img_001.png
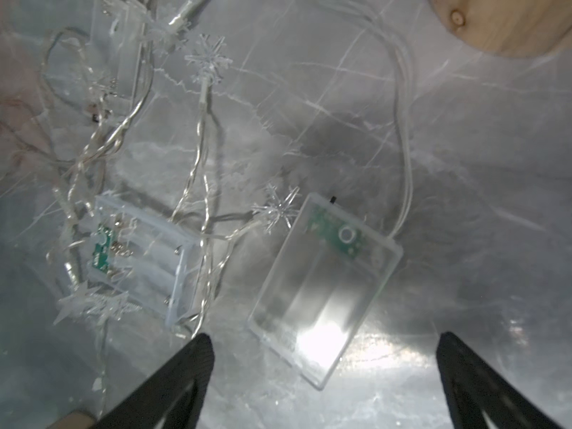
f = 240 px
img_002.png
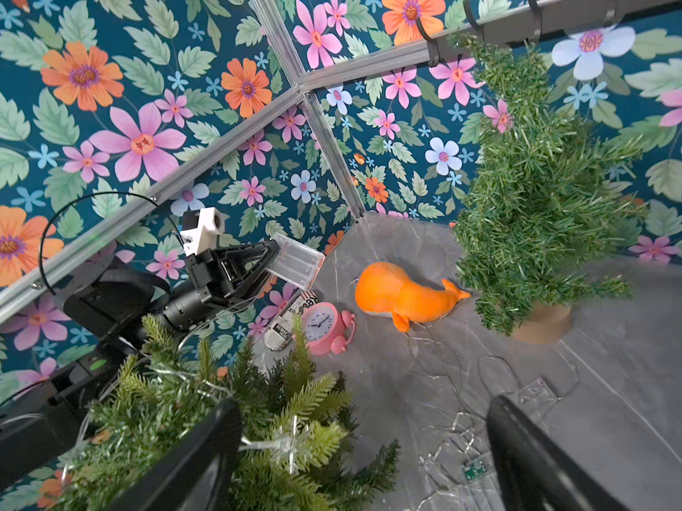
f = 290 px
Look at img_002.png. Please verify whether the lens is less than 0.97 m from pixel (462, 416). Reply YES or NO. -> YES
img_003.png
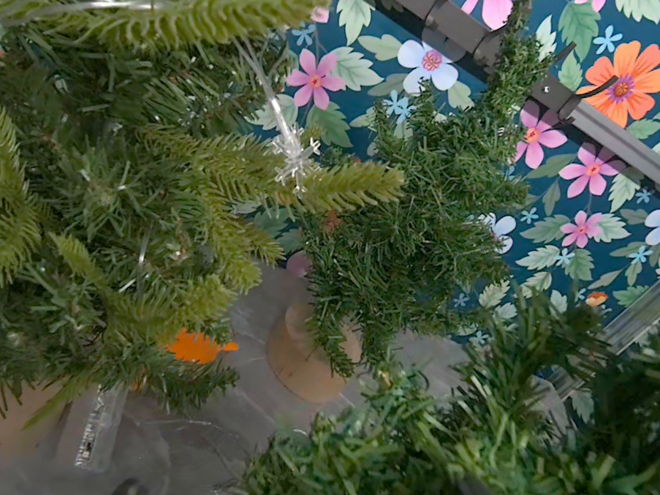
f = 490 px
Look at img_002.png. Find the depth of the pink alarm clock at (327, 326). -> 0.652 m
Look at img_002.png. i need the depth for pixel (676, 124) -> 0.354 m
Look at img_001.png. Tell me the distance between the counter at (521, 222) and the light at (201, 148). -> 0.176 m
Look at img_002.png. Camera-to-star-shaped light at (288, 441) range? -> 0.207 m
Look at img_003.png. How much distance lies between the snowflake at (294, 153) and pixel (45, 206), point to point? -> 0.110 m
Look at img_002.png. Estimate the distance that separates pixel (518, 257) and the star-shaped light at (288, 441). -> 0.273 m
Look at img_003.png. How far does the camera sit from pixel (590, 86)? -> 0.657 m
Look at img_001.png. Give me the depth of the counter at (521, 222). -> 0.092 m
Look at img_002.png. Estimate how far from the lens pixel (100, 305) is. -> 0.321 m
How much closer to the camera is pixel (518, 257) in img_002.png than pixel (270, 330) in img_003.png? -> 0.325 m
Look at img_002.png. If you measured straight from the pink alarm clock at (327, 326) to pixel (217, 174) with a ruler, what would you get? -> 0.416 m
